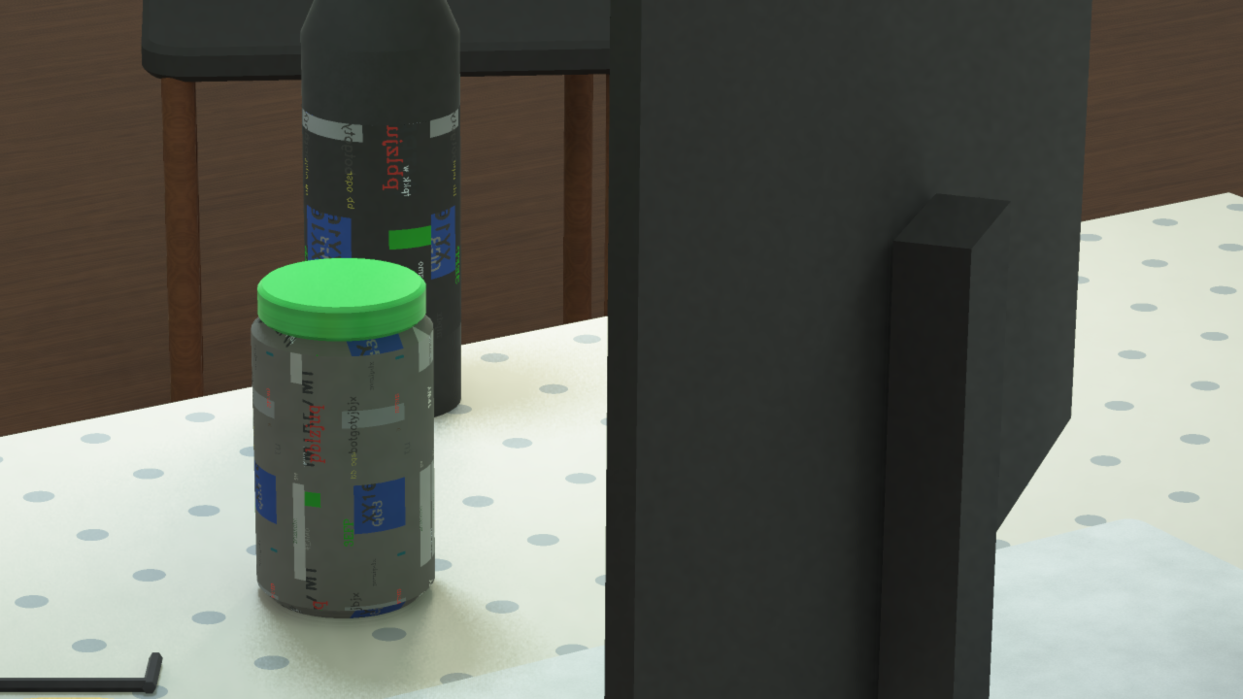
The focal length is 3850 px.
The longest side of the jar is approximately 15 centimeters.
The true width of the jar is 8 centimeters.
